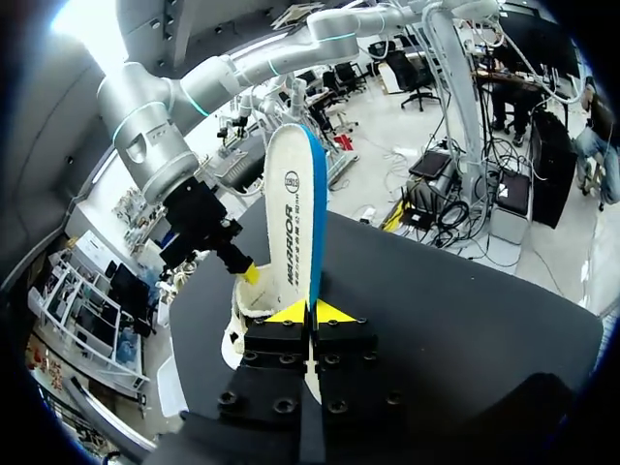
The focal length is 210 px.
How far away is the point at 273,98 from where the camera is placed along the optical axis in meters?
1.268

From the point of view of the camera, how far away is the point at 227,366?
373 mm

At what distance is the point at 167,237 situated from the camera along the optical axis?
3.513m

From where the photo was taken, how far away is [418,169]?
3.405 feet

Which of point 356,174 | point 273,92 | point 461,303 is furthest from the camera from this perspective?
point 356,174

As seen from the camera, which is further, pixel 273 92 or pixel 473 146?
pixel 273 92

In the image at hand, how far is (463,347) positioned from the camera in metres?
0.194

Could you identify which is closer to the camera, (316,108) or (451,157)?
(451,157)

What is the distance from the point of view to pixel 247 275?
30.3 centimetres

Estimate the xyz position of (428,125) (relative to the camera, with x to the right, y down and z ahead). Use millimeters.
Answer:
(1411, -1243, 1960)

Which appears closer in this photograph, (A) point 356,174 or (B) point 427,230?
(B) point 427,230

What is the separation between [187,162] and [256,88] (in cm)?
142.3

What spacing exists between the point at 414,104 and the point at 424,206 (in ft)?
8.067

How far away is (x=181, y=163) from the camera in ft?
0.708

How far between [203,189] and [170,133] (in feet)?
0.319

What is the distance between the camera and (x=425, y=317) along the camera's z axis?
0.852 ft

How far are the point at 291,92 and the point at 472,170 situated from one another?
61.84 inches

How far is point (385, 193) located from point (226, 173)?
1244mm

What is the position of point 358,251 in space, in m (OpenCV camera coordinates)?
(0.097, 0.048, 0.413)

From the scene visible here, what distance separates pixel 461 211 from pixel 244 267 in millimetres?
1188

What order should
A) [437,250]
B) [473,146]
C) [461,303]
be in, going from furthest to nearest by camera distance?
[473,146] > [437,250] > [461,303]

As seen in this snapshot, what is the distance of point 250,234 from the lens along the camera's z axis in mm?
686

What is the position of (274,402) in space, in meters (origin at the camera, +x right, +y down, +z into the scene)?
(-0.012, 0.055, 0.046)
